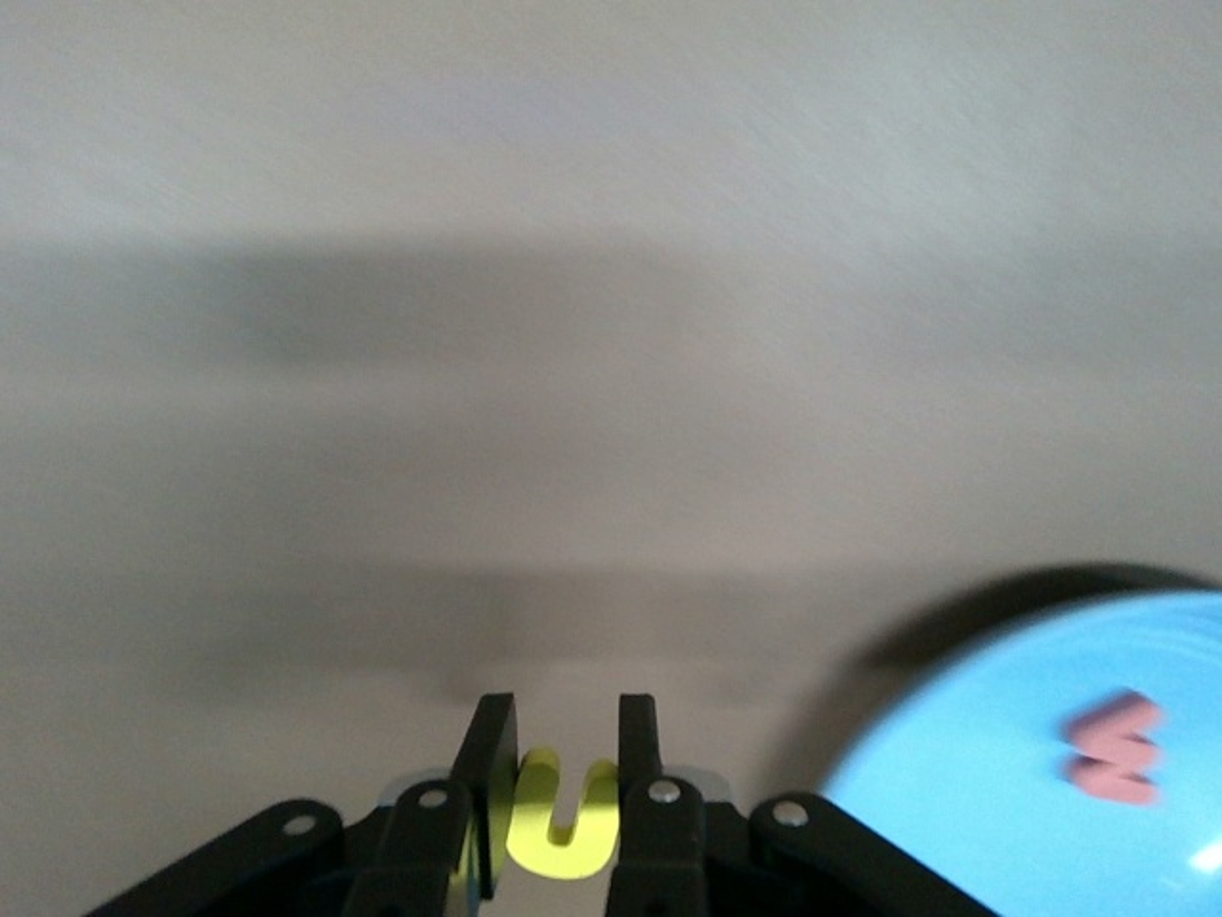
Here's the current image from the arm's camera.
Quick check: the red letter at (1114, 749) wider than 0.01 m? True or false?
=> true
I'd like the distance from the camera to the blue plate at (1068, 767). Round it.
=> 0.23 m
